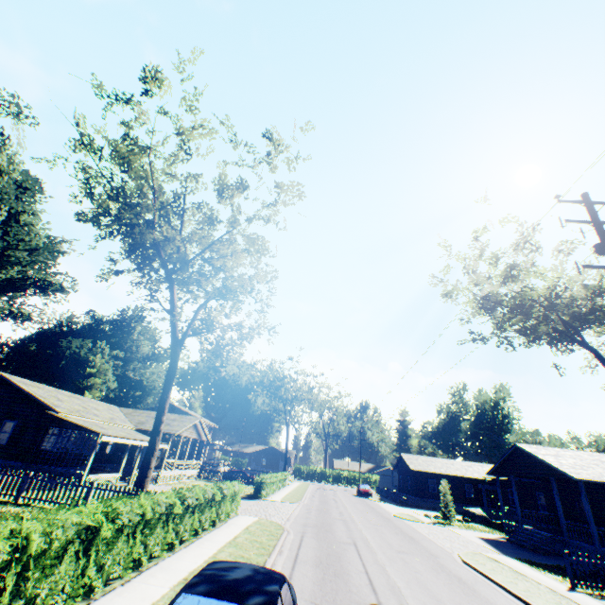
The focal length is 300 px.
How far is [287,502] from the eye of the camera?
27.5 meters

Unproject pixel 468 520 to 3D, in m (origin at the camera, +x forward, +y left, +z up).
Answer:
(30.62, -16.80, -22.06)

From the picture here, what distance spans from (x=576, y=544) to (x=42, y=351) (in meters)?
74.5

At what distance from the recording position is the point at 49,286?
43.9 m

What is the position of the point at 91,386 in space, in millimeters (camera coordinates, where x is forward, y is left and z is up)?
(49781, 34769, -13768)

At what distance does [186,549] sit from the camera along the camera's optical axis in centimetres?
1085

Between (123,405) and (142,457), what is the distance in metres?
36.8

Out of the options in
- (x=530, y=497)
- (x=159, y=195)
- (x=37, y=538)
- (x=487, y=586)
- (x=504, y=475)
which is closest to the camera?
(x=37, y=538)

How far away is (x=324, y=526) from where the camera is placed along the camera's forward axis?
19.0 metres

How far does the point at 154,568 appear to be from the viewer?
8828 millimetres

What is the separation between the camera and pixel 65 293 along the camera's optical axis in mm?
45906

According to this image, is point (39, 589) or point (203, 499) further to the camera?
point (203, 499)

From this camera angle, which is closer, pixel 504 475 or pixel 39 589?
pixel 39 589

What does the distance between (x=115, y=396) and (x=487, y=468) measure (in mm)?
65495

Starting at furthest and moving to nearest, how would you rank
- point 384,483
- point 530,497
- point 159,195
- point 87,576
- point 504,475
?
point 384,483
point 530,497
point 504,475
point 159,195
point 87,576

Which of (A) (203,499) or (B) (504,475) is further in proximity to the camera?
(B) (504,475)

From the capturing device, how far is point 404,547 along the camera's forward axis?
16.1 metres

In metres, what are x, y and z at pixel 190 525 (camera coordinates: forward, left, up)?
(11.95, 4.43, -8.80)

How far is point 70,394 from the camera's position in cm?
2903

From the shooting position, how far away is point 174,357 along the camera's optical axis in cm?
1827

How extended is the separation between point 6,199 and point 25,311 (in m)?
17.6

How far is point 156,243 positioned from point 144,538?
629 inches

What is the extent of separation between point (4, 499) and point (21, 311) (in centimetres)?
3906
